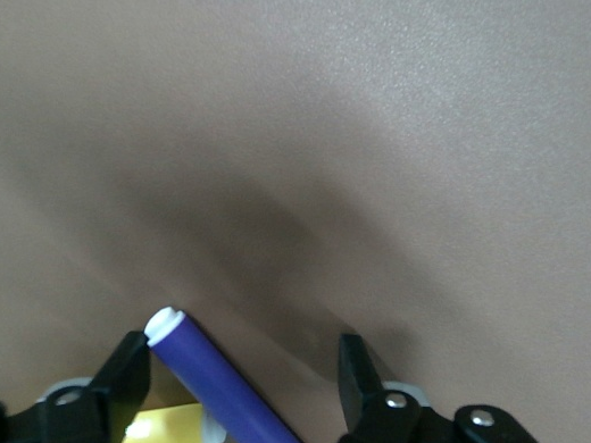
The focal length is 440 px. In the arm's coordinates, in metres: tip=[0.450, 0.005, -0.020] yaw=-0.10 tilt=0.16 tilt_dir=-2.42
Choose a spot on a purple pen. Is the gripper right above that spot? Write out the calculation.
Purple pen: pixel (227, 387)
Spot straight below the gripper: (243, 353)
Offset right in the image ≈ -0.002 m
Offset up in the image ≈ -0.001 m
Image right, in the arm's axes = (cos(yaw), sin(yaw)) = (cos(-0.10), sin(-0.10)) = (0.995, -0.100)
Image up, in the arm's axes = (-sin(yaw), cos(yaw)) = (0.100, 0.995)
Move = offset right × image right + offset up × image up = -0.002 × (0.995, -0.100) + (-0.001) × (0.100, 0.995) = (-0.002, -0.001) m
Goal = tip + move = (0.450, 0.005) + (-0.002, -0.001) = (0.448, 0.004) m
Distance to move = √((-0.002)² + (-0.001)²) = 0.002 m
Lined up (within 0.02 m)? 0.002 < 0.02, so yes
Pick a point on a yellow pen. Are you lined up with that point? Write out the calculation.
Yellow pen: pixel (159, 426)
Spot straight below the gripper: (243, 353)
Offset right in the image ≈ -0.027 m
Offset up in the image ≈ -0.018 m
Image right, in the arm's axes = (cos(yaw), sin(yaw)) = (cos(-0.10), sin(-0.10)) = (0.995, -0.100)
Image up, in the arm's axes = (-sin(yaw), cos(yaw)) = (0.100, 0.995)
Move = offset right × image right + offset up × image up = -0.027 × (0.995, -0.100) + (-0.018) × (0.100, 0.995) = (-0.029, -0.015) m
Goal = tip + move = (0.450, 0.005) + (-0.029, -0.015) = (0.421, -0.010) m
Distance to move = √((-0.029)² + (-0.015)²) = 0.033 m
Lined up (within 0.02 m)? 0.033 ≥ 0.02, so no
